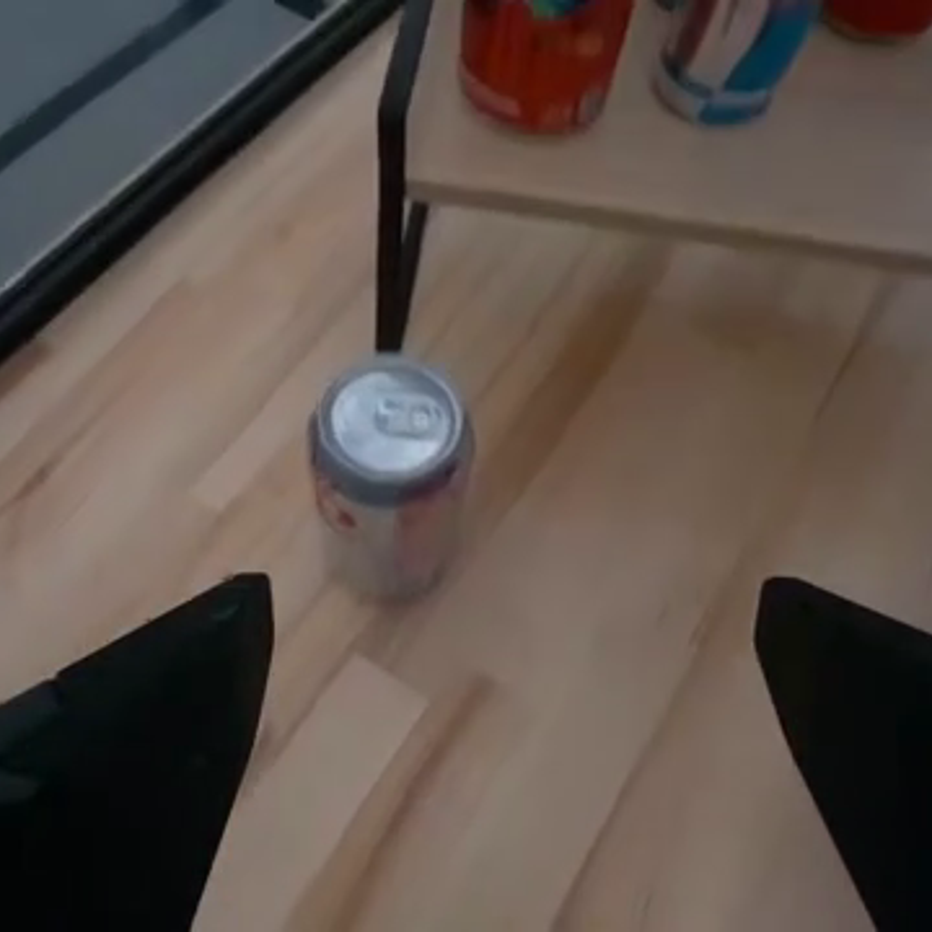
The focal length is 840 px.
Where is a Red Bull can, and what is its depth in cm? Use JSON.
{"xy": [713, 55], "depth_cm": 32.9}
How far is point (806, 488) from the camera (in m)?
0.450
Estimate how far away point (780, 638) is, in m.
0.102
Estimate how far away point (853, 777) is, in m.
0.086
